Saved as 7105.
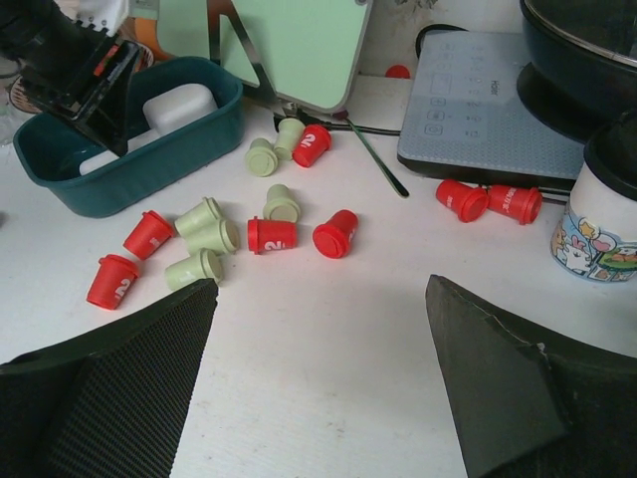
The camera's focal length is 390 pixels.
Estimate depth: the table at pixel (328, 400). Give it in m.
0.287 m from the camera.
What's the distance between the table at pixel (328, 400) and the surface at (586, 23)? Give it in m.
Around 0.385 m, point to point.
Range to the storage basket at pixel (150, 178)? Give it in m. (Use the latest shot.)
About 0.416 m.
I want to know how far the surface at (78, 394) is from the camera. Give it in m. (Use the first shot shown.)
Close to 0.069 m.
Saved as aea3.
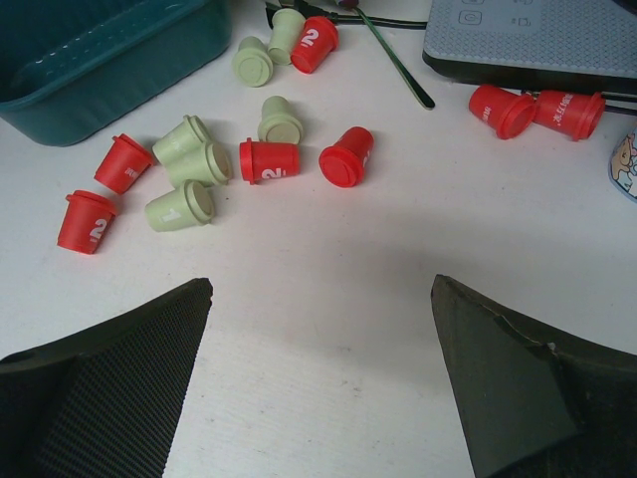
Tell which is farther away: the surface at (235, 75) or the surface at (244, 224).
That's the surface at (235, 75).
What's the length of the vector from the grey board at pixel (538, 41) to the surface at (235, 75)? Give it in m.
~0.260 m
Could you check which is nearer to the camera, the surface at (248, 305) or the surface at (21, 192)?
I'd say the surface at (248, 305).
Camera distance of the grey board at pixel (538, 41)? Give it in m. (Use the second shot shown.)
Approximately 0.289 m.
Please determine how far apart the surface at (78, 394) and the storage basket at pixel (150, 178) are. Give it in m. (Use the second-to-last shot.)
That's roughly 0.385 m.
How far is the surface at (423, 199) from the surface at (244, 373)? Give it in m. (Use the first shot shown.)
I get 0.241 m.
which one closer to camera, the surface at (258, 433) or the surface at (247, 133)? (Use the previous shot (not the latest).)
The surface at (258, 433) is closest.
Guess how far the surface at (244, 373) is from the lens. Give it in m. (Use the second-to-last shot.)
That's 0.304 m.
